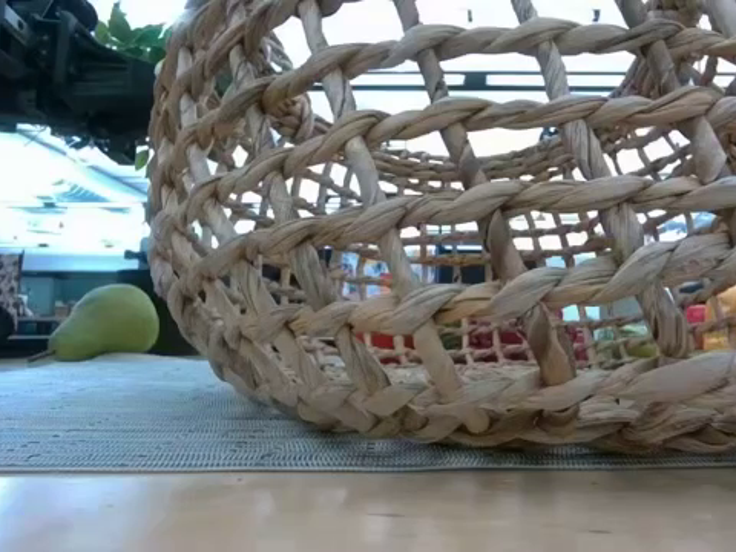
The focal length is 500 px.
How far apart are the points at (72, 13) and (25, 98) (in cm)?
8.6
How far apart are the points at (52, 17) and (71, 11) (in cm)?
1.9
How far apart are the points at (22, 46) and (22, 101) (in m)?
0.045
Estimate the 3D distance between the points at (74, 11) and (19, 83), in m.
0.113
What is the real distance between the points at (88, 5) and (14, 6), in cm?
12.2
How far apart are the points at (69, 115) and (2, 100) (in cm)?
4.4
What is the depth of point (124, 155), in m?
0.435
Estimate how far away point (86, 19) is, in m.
0.396
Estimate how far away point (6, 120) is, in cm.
36.5
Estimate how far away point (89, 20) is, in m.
0.400
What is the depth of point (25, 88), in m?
0.312
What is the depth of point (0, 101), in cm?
34.8
